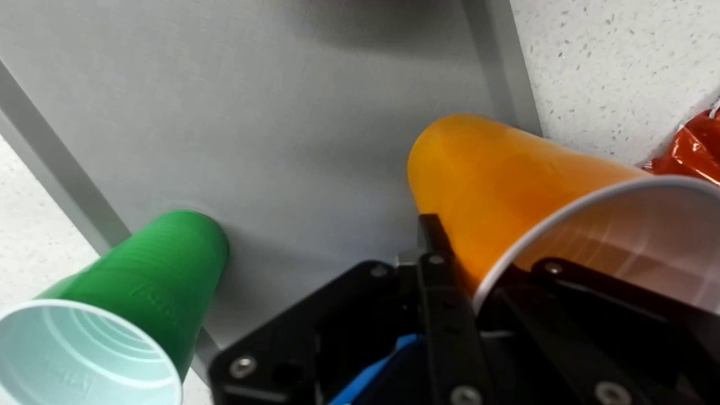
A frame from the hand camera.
the orange cup @ (477, 174) z-depth	5.8 inches
the green cup @ (163, 270) camera range	8.5 inches
point (39, 230) distance to camera	11.9 inches
point (95, 135) z-depth	10.5 inches
point (409, 62) depth value	9.6 inches
range to point (79, 316)	9.3 inches
